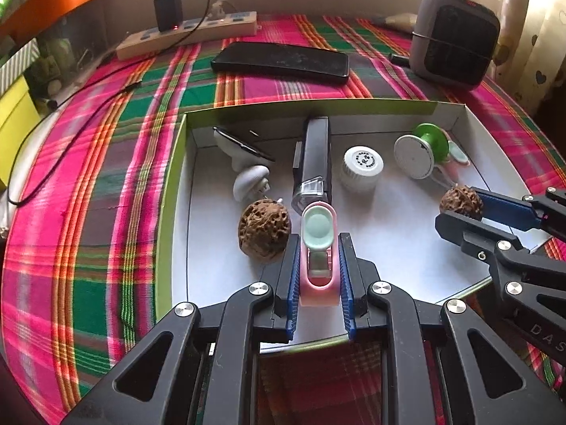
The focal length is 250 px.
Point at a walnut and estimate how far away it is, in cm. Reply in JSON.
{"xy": [265, 223], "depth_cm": 11.2}
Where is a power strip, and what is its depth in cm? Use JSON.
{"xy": [239, 24], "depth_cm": 30.9}
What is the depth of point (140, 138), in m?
0.176
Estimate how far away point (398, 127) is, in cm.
20.0
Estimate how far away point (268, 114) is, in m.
0.164
